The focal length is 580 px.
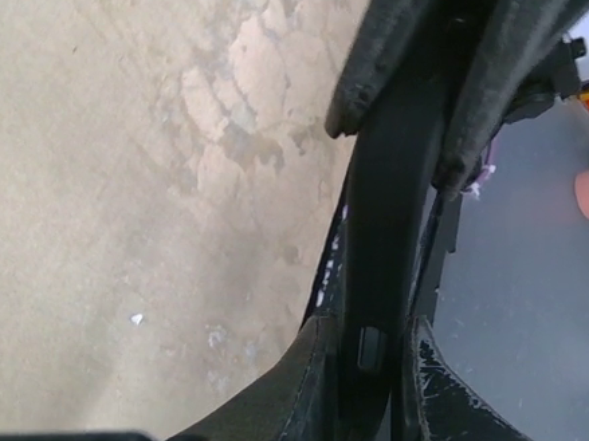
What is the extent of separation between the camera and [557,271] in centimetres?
62.6

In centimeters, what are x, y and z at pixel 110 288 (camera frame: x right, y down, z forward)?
(-8.5, 3.3, 29.3)

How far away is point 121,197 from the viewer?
0.31 m

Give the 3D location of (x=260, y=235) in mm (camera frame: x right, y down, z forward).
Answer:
(-19, 9, 360)

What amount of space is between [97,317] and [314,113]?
0.21 metres

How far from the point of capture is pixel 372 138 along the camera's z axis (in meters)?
0.09

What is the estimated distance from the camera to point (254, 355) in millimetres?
337

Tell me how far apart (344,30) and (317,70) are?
58mm

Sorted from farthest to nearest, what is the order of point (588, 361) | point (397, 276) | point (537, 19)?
point (588, 361), point (397, 276), point (537, 19)

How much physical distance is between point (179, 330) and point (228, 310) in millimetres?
32

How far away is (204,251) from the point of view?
0.33 meters

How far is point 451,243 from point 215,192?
23.1cm

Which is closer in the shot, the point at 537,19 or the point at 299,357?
the point at 537,19

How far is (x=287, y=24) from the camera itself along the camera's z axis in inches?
16.48

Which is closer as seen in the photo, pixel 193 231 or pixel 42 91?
pixel 42 91

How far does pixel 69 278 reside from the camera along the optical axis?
0.925 ft

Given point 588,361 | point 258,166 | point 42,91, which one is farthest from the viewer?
point 588,361

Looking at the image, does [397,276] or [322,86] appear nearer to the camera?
[397,276]

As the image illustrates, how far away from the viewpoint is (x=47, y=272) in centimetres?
27.6

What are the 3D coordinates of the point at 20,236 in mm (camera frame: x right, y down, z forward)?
(-115, 7, 273)

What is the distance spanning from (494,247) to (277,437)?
1.641ft

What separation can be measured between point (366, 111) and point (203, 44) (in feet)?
0.97

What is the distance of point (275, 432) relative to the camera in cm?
7.9
